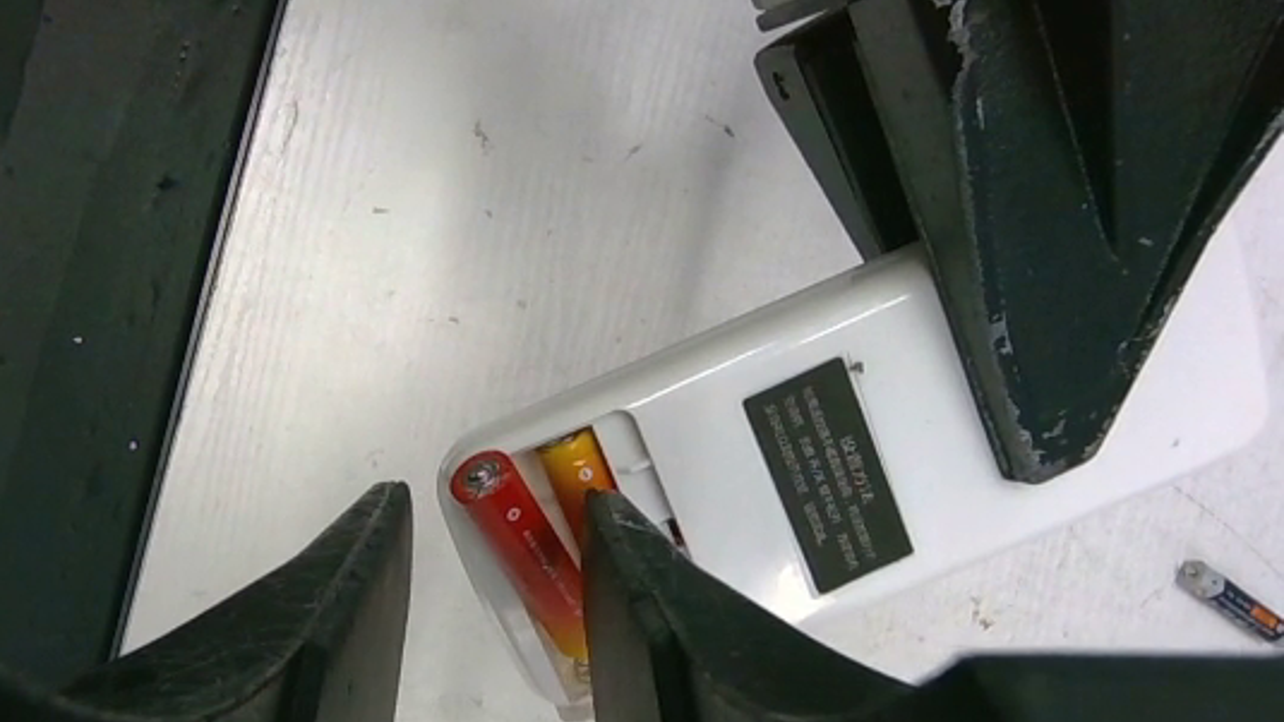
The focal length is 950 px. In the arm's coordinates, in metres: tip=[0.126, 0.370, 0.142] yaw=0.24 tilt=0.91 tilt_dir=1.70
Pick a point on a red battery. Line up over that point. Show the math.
Red battery: pixel (507, 516)
Going straight down, the gripper lands at: (491, 512)
Error right in the image ~ 0.002 m
Error up in the image ~ 0.000 m
Image right, in the arm's axes = (cos(yaw), sin(yaw)) = (cos(0.24), sin(0.24)) = (0.971, 0.238)
Image up, in the arm's axes = (-sin(yaw), cos(yaw)) = (-0.238, 0.971)
Move = error right * image right + error up * image up = 0.002 * (0.971, 0.238) + 0.000 * (-0.238, 0.971) = (0.002, 0.000) m
New position = tip + move = (0.126, 0.370) + (0.002, 0.000) = (0.128, 0.370) m
Length of the move = sqrt(0.002**2 + 0.000**2) = 0.002 m
Lined up before moving (within 0.02 m)? 0.002 < 0.02, so yes
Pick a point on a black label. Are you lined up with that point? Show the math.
Black label: pixel (807, 420)
Going straight down, the gripper lands at: (491, 512)
Error right in the image ~ 0.050 m
Error up in the image ~ 0.015 m
Image right, in the arm's axes = (cos(yaw), sin(yaw)) = (cos(0.24), sin(0.24)) = (0.971, 0.238)
Image up, in the arm's axes = (-sin(yaw), cos(yaw)) = (-0.238, 0.971)
Move = error right * image right + error up * image up = 0.050 * (0.971, 0.238) + 0.015 * (-0.238, 0.971) = (0.045, 0.026) m
New position = tip + move = (0.126, 0.370) + (0.045, 0.026) = (0.171, 0.396) m
Length of the move = sqrt(0.045**2 + 0.026**2) = 0.052 m
Lined up (within 0.02 m)? 0.052 >= 0.02, so no
